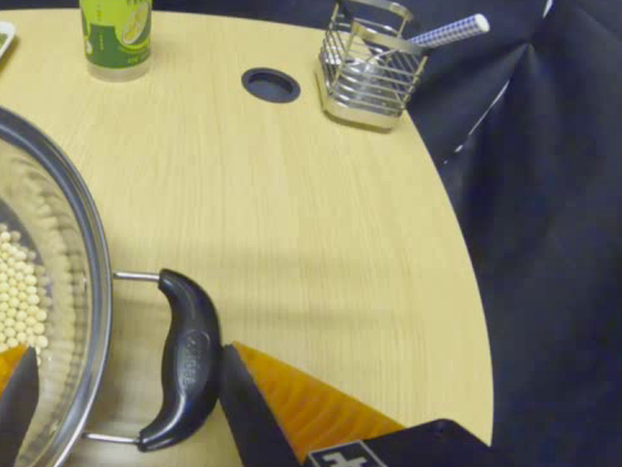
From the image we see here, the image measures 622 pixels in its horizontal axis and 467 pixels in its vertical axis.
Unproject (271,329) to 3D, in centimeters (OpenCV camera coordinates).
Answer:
(-2.1, 6.4, 24.0)

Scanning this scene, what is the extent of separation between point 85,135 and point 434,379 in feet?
1.08

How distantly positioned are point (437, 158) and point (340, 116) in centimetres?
62.9

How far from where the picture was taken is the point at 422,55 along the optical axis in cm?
32.2

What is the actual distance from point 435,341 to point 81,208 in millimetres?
248

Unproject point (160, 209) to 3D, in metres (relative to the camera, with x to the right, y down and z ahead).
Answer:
(-0.099, -0.018, 0.257)

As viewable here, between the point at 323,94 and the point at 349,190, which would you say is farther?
the point at 323,94

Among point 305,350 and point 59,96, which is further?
point 59,96

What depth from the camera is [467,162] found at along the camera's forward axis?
89.1 centimetres

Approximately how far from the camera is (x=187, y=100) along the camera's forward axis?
0.33m

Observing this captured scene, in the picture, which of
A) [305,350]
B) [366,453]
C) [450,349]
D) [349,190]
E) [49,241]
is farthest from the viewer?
[349,190]

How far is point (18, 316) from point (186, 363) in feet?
0.36

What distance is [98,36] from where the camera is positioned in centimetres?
27.2

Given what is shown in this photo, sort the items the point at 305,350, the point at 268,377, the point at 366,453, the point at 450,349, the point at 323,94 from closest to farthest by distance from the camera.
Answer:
the point at 366,453, the point at 268,377, the point at 305,350, the point at 450,349, the point at 323,94

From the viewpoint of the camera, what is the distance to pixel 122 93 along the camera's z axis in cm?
31.0

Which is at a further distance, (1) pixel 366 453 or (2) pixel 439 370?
(2) pixel 439 370

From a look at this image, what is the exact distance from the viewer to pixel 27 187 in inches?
6.57

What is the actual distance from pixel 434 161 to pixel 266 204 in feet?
2.43

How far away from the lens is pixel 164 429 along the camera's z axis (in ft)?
0.41

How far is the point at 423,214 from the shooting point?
13.46 inches

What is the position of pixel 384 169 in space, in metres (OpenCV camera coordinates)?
(0.067, -0.059, 0.356)

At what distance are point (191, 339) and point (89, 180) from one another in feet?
0.57

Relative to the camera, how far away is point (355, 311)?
26.7 cm
